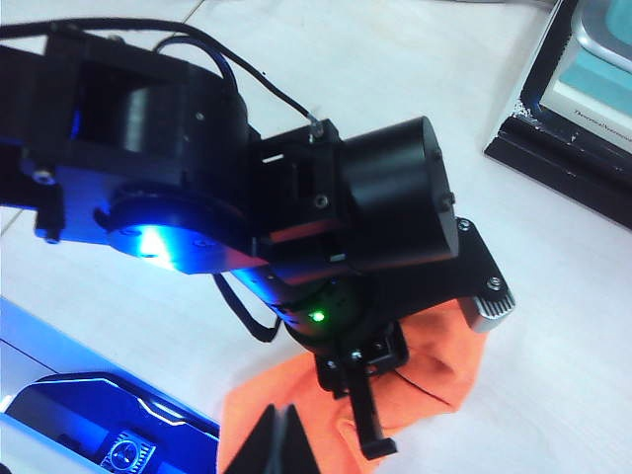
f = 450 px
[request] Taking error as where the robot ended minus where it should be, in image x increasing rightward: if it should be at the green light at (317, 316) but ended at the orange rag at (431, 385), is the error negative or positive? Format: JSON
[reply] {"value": "positive"}
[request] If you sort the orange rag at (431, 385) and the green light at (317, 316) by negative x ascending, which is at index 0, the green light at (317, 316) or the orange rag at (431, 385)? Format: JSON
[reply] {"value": "the orange rag"}
